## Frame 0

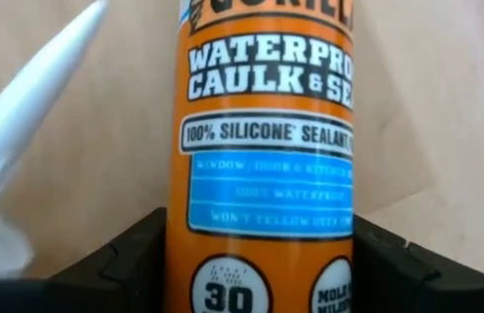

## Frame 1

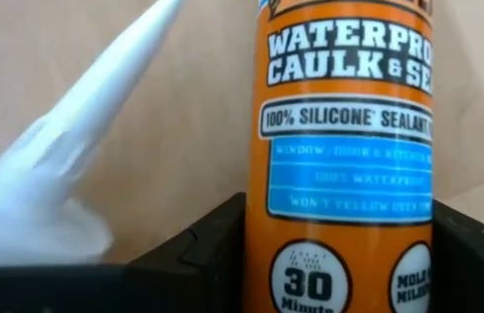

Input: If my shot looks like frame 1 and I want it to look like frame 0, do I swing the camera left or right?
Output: right
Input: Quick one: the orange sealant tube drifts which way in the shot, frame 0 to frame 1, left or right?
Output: right
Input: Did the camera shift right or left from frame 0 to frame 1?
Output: left
